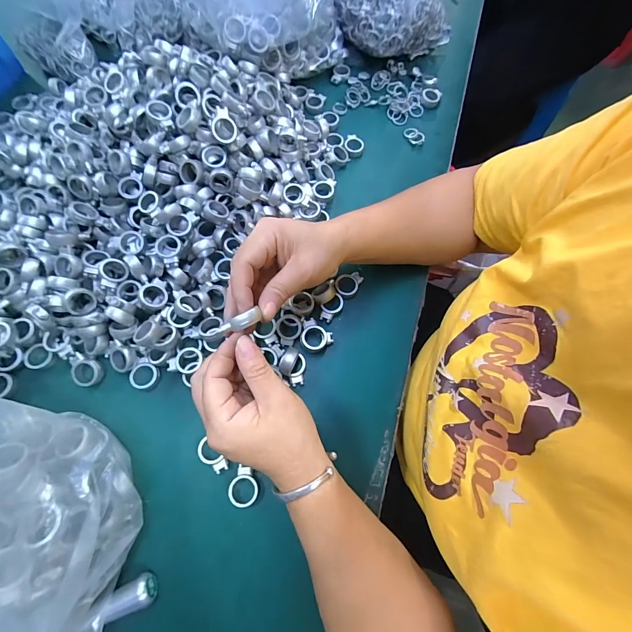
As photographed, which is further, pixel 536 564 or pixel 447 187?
pixel 447 187

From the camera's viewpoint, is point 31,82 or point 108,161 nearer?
point 108,161

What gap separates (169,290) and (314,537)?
25.9 cm

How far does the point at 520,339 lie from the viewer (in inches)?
8.82

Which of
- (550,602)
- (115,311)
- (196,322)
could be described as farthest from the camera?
(196,322)

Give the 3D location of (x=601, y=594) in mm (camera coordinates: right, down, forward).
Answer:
(113, 110, 126)

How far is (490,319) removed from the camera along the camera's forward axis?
0.814 ft

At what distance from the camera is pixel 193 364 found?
31.2 centimetres

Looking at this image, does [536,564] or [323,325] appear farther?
[323,325]

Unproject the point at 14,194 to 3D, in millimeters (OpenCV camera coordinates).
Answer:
(-360, -145, 380)

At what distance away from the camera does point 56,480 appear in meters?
0.222

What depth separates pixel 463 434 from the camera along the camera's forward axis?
0.225m

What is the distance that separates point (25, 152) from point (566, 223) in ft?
1.727

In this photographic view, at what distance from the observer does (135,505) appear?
0.262m

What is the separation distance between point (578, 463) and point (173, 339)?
0.314 metres

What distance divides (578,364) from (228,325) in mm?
224

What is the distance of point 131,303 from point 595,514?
14.28 inches

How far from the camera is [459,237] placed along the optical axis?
32.4 cm

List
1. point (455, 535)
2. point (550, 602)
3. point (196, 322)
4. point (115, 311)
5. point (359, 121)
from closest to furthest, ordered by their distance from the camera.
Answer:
point (550, 602)
point (455, 535)
point (115, 311)
point (196, 322)
point (359, 121)

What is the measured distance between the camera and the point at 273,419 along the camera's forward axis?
216mm

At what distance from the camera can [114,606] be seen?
0.790 feet

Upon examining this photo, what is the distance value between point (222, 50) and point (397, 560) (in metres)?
0.553

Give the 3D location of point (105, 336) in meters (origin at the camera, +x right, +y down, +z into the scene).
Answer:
(-0.206, 0.020, 0.311)
